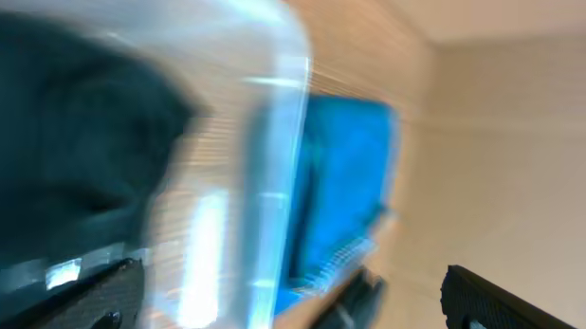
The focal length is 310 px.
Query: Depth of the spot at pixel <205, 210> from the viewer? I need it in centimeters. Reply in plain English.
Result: Depth: 29.3 centimetres.
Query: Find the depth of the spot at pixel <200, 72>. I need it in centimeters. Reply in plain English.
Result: Estimated at 26.0 centimetres.
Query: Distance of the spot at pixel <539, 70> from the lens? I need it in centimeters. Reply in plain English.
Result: 57.7 centimetres from the camera.
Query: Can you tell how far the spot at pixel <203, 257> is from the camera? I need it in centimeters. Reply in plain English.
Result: Its depth is about 30.4 centimetres.
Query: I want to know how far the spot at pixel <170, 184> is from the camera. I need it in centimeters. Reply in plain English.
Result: It's roughly 25.8 centimetres from the lens.
